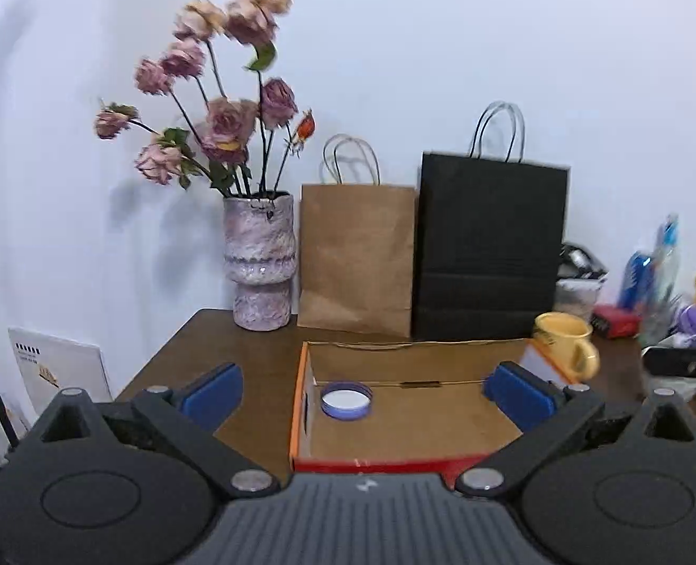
The actual distance between the spot at 61,404 and the spot at 593,322 is close to 876 mm.
The distance from the camera to the spot at 455,177 is 611 mm.
The camera sees the spot at 61,404 at a depth of 76 mm.
From the lens, the spot at 229,345 is about 651 mm away.
The estimated depth of the spot at 593,322 from the camera is 720 mm.
The spot at 366,403 and the spot at 336,468 are 180 mm apart.
Of the spot at 98,269 and the spot at 366,403, the one farther from the camera is the spot at 98,269.
